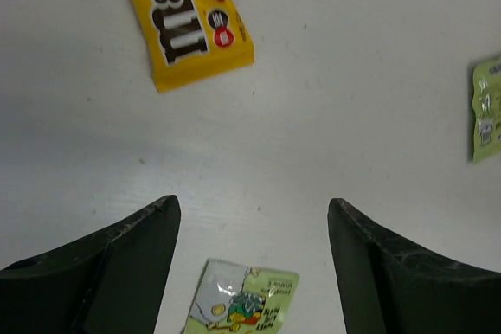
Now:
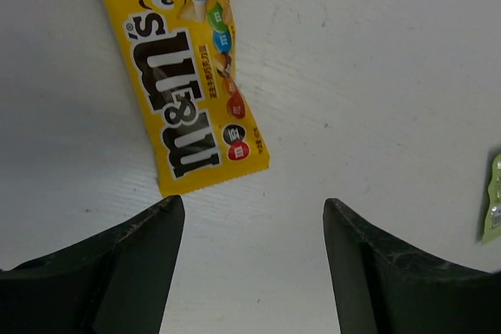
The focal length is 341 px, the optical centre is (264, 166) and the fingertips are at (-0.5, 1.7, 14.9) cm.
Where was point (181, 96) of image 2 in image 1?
out of view
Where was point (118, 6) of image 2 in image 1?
out of view
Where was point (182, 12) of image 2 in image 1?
out of view
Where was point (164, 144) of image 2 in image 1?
[154, 24]
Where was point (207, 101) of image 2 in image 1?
out of view
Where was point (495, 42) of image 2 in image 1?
out of view
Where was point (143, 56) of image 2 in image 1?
out of view
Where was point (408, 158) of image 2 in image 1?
[389, 67]
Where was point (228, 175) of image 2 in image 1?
[217, 68]
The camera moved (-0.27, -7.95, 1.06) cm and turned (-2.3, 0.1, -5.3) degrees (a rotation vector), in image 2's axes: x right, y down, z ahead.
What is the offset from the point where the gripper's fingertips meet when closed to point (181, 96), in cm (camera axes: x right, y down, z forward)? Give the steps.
Same point in image 1: out of view, so can't triangulate
Estimated depth ≈ 16.9 cm
Right of the camera = (x − centre x) × depth / focal length = (181 − 264) × 16.9 / 341 = -4.1 cm
Down from the camera = (y − centre y) × depth / focal length = (96 − 166) × 16.9 / 341 = -3.5 cm
Offset = (right, down, depth) − fingertips = (-4.1, -3.5, 16.9) − (-0.5, 1.7, 14.9) = (-3.6, -5.2, 2.0) cm
If I closed now, would that point be between the fingertips? no
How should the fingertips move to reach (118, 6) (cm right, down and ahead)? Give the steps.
Same point in image 1: out of view, so can't triangulate
Estimated depth ≈ 14.6 cm
Right of the camera ≈ -6.3 cm
Down from the camera ≈ -7.0 cm
Offset = (right, down, depth) − fingertips = (-6.3, -7.0, 14.6) − (-0.5, 1.7, 14.9) = (-5.8, -8.7, -0.3) cm
If I closed now, would that point be between the fingertips? no
